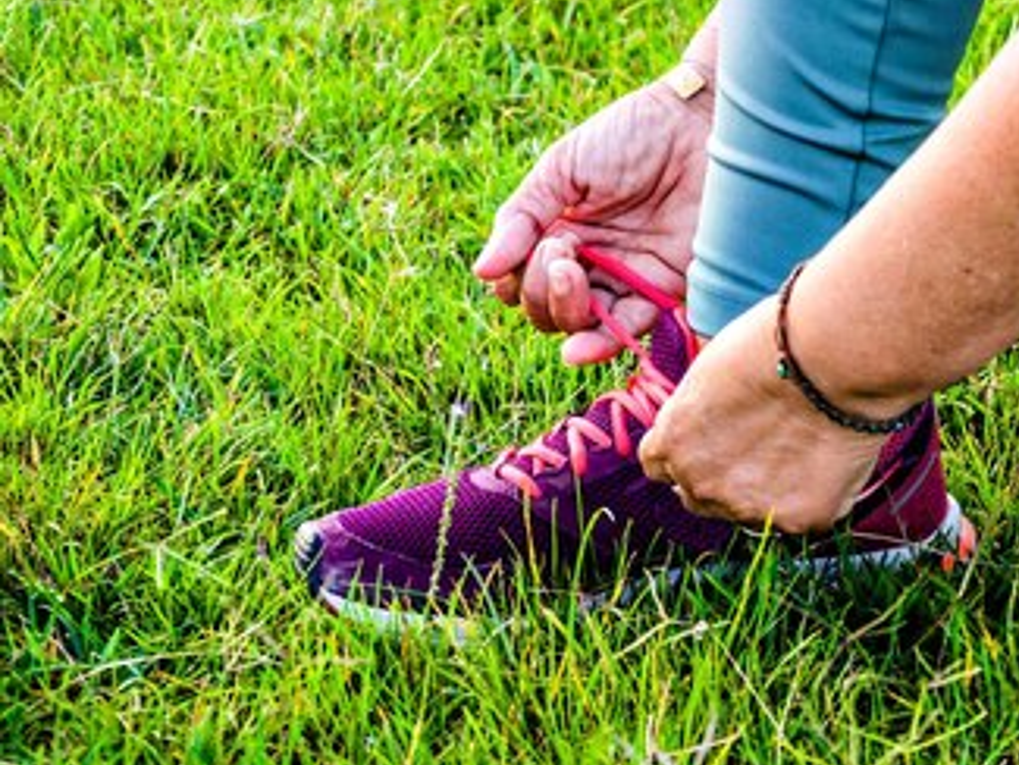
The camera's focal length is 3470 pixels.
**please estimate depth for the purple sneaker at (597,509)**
1.38 m.

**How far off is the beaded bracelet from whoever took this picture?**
1.23 m.

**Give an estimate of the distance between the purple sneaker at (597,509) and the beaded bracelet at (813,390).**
0.18 m.

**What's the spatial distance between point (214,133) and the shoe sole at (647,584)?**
0.45 m.

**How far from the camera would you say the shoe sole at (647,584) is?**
1.38 m.

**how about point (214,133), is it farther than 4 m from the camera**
No.

